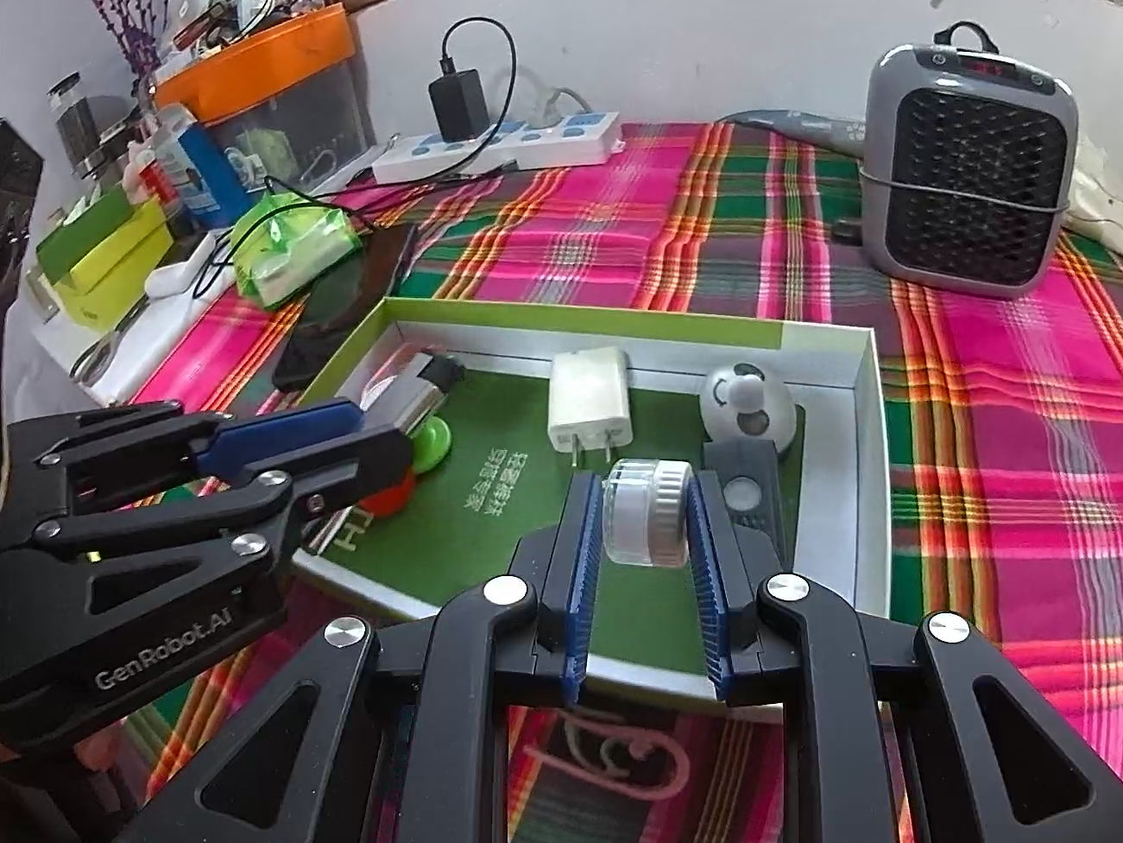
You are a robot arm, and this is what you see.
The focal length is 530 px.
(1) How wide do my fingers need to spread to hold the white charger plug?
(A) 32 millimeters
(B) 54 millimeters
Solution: A
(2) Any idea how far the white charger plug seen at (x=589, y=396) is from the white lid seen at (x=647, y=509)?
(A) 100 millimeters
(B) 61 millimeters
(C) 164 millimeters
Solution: A
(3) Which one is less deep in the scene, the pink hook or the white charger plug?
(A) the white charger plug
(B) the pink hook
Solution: B
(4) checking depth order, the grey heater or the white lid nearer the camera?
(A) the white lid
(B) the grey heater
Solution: A
